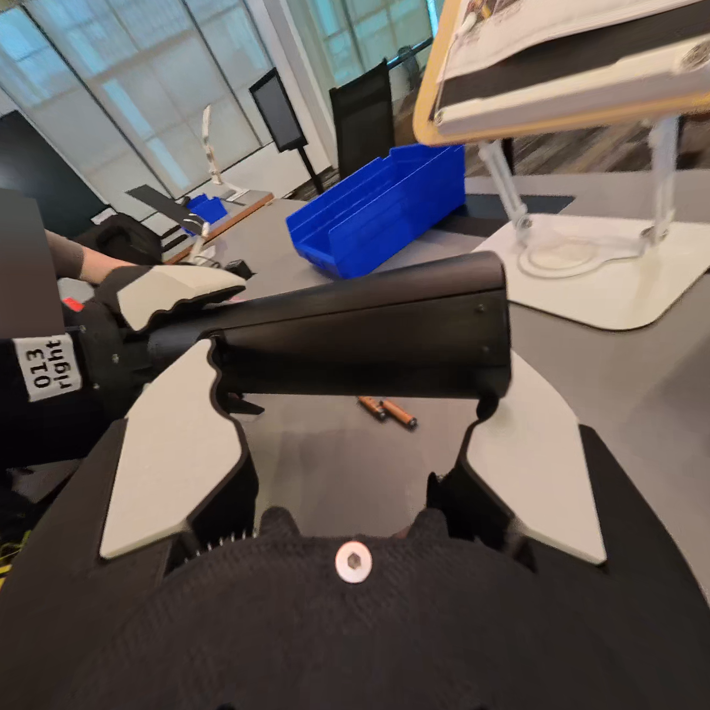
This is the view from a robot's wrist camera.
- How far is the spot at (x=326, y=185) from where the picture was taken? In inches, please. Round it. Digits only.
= 173
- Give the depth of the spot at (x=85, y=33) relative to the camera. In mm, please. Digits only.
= 3287
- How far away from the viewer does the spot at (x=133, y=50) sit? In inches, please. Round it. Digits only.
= 138
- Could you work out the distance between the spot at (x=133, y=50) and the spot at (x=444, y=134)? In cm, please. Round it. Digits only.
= 536
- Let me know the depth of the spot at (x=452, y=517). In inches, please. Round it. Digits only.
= 8
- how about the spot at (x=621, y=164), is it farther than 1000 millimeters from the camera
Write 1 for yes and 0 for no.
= 1
